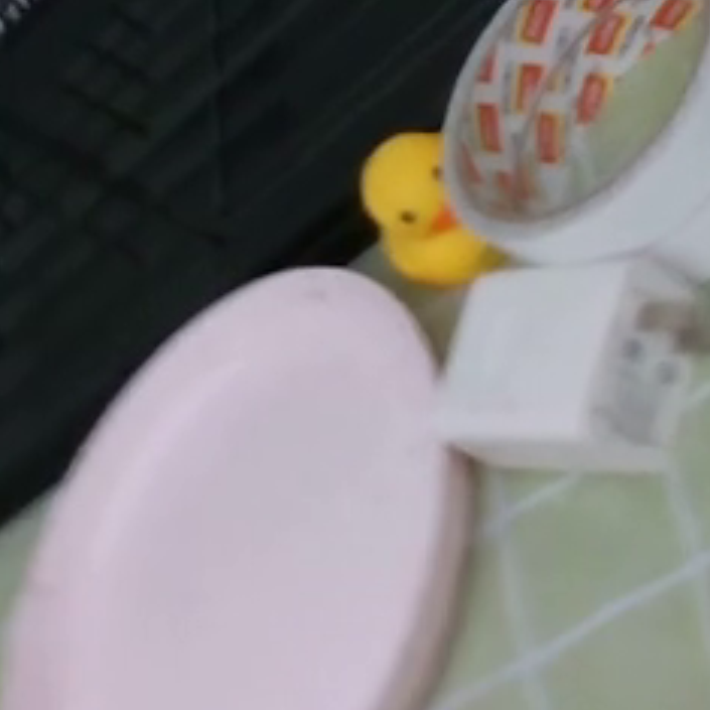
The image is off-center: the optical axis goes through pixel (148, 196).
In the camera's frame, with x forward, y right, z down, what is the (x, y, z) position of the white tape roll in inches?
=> 18.8, 5.1, -1.0
